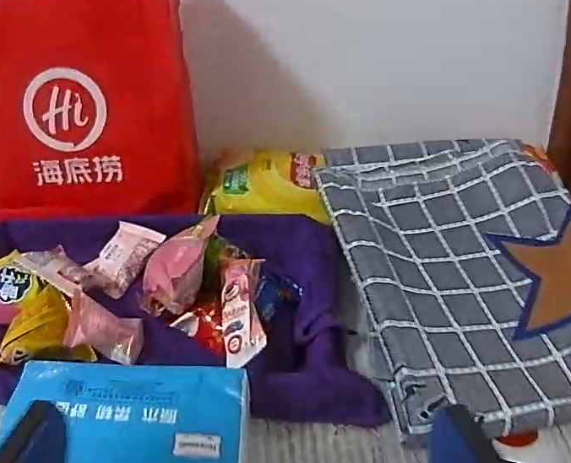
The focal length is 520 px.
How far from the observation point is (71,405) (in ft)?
0.930

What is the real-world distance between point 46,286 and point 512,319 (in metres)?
0.385

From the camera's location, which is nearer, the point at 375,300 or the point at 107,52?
the point at 375,300

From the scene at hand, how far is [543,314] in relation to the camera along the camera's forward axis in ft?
1.321

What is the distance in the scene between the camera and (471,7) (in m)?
0.538

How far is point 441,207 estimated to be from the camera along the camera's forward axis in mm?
511

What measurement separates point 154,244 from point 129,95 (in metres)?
0.142

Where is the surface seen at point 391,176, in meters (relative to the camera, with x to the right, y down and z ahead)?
(0.109, -0.057, 0.529)

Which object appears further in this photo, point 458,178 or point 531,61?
point 531,61

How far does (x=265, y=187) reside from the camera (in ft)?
1.744

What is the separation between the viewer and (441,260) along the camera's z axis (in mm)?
456

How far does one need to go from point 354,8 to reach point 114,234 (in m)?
0.352

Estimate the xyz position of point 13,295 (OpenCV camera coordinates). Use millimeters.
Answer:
(-220, 50, 378)

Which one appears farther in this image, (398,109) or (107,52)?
(398,109)

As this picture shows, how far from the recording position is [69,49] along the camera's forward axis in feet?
1.338

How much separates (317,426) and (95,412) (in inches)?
5.98

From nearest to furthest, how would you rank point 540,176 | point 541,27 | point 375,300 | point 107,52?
point 375,300 → point 107,52 → point 540,176 → point 541,27

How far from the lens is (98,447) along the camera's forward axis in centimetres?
26.3

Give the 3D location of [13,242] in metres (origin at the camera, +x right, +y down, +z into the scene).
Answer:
(-0.286, 0.008, 0.496)

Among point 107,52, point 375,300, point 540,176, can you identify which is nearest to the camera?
point 375,300

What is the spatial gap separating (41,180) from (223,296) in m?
0.240

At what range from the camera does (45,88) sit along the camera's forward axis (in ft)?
1.403

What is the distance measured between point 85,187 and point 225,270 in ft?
0.595
